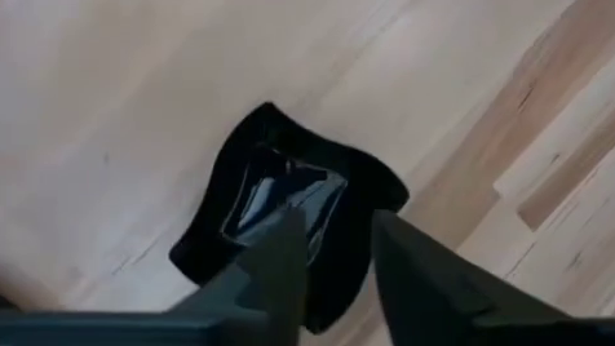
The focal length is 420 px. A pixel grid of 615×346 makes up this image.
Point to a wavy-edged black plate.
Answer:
[287,207]

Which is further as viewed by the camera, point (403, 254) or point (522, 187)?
point (522, 187)

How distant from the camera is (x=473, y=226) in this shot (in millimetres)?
249

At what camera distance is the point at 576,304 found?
0.271m

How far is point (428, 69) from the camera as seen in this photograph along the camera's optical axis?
0.230 metres

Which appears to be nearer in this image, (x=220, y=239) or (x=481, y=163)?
(x=220, y=239)

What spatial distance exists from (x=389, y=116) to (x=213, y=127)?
95 mm

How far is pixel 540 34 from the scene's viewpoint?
240mm

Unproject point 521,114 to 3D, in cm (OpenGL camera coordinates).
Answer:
(12.6, 3.5, -24.5)

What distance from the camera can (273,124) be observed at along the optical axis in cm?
18.9

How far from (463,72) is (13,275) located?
10.13 inches

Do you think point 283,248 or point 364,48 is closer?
point 283,248

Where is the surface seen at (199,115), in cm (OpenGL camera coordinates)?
(-5.5, 2.9, -21.1)

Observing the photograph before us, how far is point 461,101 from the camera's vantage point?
0.776ft

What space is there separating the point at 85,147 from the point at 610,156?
304 millimetres

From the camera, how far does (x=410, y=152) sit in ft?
0.772

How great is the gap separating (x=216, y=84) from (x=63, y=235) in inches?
4.19

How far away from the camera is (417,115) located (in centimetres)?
23.3
